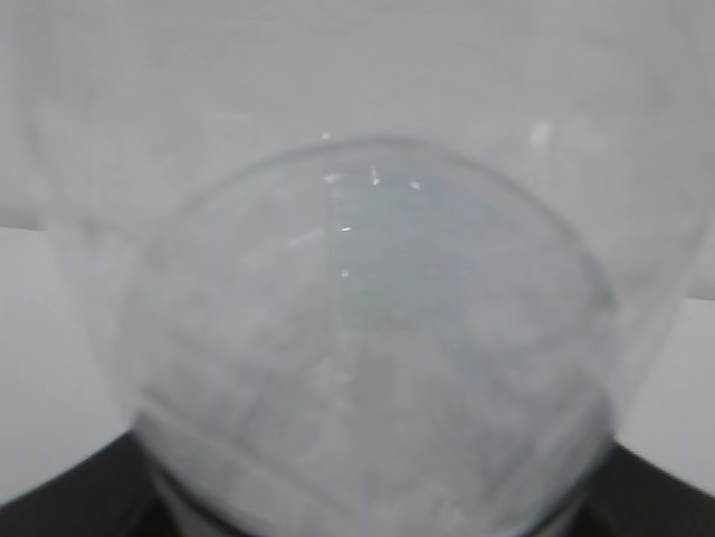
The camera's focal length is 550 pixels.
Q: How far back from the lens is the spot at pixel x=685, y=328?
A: 31.7cm.
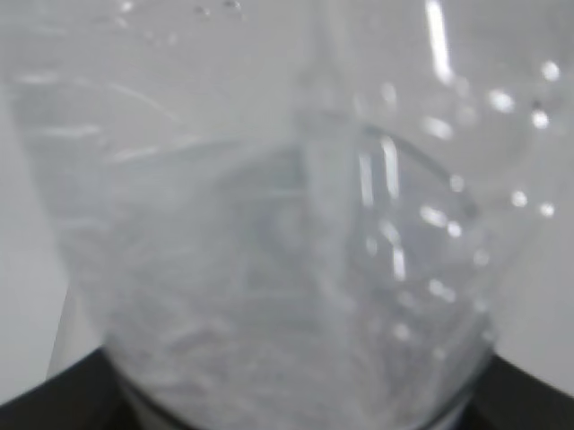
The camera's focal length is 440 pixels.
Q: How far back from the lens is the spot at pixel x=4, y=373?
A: 38.4cm.
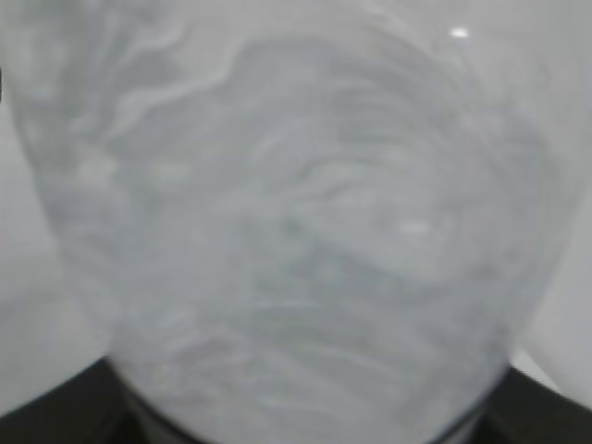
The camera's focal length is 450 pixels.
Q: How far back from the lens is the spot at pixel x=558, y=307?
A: 41.9cm.
